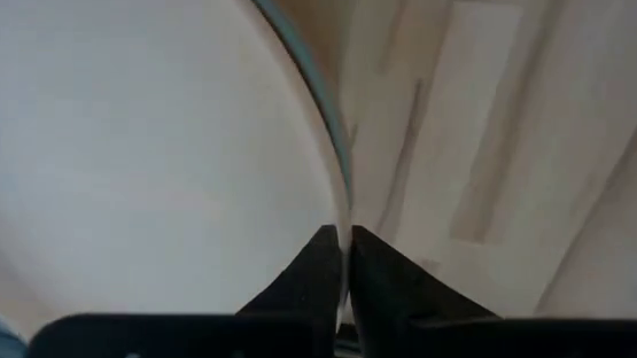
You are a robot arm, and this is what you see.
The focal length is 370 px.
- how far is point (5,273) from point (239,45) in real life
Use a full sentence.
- Measured point to point, point (239,45) and point (5,273) are 15.5 cm apart.
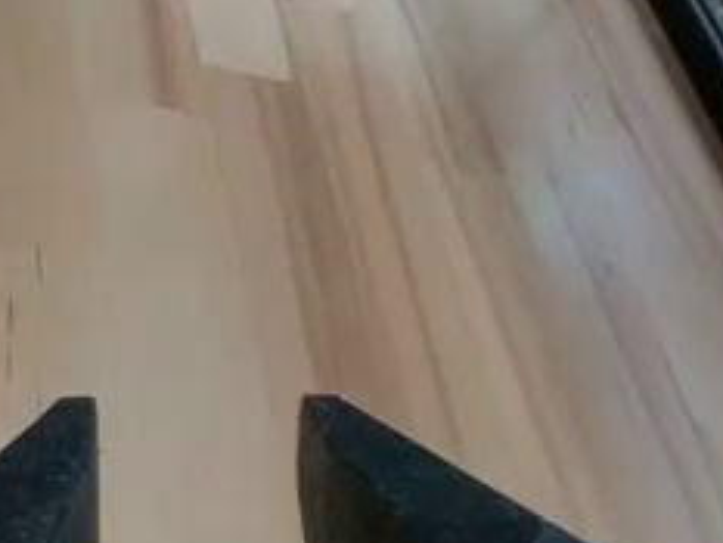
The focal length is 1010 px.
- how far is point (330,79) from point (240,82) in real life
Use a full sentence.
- Measured point to point, point (240,82) and point (330,79) are 4.6 cm apart.
